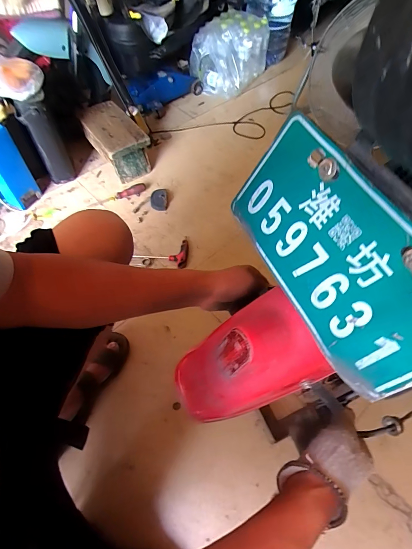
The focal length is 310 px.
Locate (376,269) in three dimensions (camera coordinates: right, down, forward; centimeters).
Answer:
(10.1, -0.3, 18.2)

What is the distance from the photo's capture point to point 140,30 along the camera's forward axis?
1039 mm

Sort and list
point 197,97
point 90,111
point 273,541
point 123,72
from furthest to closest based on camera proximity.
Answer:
point 197,97 → point 123,72 → point 90,111 → point 273,541

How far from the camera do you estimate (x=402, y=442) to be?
0.72 meters

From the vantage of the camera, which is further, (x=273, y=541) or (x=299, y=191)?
(x=273, y=541)

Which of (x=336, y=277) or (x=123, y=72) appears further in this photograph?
(x=123, y=72)

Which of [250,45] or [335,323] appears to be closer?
[335,323]

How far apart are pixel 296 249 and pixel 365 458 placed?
29.8cm

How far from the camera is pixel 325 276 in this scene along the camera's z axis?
0.683ft

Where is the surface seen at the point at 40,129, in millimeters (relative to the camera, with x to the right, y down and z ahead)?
(-512, -449, 953)

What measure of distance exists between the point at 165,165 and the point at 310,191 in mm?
1084

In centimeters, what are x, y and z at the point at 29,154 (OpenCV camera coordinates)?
(-59.9, -40.8, 104.3)

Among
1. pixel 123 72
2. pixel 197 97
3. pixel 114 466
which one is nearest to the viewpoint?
pixel 114 466

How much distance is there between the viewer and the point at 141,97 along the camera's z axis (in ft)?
4.22

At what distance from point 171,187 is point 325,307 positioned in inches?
39.87

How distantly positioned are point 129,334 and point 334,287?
29.11 inches

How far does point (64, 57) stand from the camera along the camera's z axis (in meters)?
1.01

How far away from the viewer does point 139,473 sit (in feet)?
2.27

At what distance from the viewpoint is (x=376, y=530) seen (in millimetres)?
654

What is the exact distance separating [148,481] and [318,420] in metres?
0.46

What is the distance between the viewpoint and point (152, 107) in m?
1.30

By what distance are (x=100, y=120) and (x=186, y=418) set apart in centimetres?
103.3

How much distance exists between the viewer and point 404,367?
0.17m
